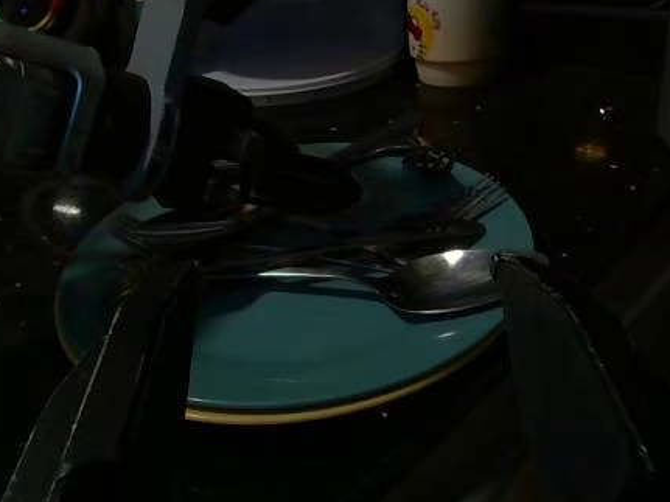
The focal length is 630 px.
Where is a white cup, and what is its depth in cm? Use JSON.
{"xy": [459, 13], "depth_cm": 50.4}
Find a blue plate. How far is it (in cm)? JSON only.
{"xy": [286, 352], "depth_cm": 25.4}
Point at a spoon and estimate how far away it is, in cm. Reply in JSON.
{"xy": [451, 282], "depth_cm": 25.2}
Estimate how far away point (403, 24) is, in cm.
58.8
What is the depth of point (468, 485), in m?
0.220
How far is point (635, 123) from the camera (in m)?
0.427
